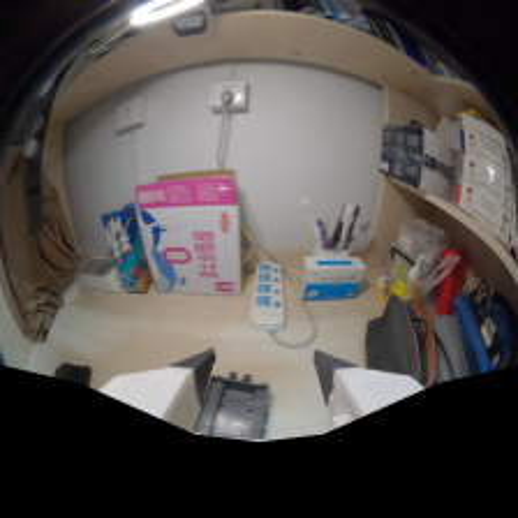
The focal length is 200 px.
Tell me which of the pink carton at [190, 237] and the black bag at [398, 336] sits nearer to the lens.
The black bag is closest.

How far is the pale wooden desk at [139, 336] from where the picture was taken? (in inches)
It's about 14.1 inches away.

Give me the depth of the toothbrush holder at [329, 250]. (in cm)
I'd estimate 46.1 centimetres.

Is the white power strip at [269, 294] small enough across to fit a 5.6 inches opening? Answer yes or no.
Yes.

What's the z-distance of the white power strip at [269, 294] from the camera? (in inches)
It's 17.6 inches away.

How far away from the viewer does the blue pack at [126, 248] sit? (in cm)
Somewhere near 39.9 centimetres.

